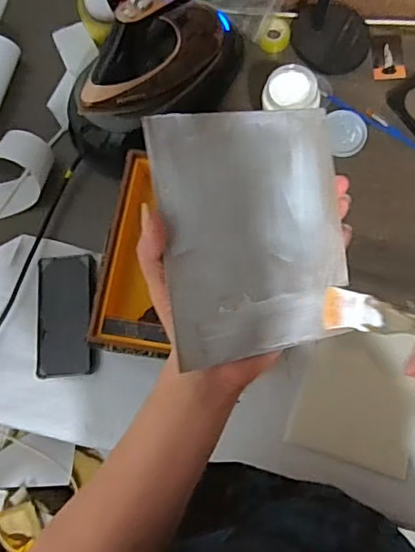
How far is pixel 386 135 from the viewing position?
0.798 metres

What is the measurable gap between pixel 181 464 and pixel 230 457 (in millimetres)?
364

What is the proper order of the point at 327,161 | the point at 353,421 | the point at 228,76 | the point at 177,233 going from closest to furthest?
the point at 177,233 → the point at 327,161 → the point at 353,421 → the point at 228,76

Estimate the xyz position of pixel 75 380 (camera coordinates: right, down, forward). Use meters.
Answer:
(-0.177, 0.141, 0.772)

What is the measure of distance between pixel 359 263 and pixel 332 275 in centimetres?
40.5

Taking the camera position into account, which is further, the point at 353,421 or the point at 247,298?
the point at 353,421

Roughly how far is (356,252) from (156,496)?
50.2 cm

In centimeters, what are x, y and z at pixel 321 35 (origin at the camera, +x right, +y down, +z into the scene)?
(17.8, -37.8, 82.3)

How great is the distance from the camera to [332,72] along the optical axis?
2.713ft

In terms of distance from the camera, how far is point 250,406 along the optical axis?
0.747 meters

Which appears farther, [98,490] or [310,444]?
[310,444]

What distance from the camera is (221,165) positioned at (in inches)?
14.23

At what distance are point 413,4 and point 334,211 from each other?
0.614 metres

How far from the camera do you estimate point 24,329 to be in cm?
77.7

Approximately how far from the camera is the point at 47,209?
0.810m

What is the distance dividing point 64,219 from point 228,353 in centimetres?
51.6

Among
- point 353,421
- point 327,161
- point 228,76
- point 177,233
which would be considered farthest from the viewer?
point 228,76

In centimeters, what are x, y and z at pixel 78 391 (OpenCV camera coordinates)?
(-17.3, 15.5, 77.1)

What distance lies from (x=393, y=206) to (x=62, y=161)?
49.2 cm

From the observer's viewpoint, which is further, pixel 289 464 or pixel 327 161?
pixel 289 464

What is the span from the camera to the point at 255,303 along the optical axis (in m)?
0.374

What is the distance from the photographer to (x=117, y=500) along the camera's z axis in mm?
381

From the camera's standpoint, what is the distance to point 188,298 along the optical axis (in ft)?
1.177
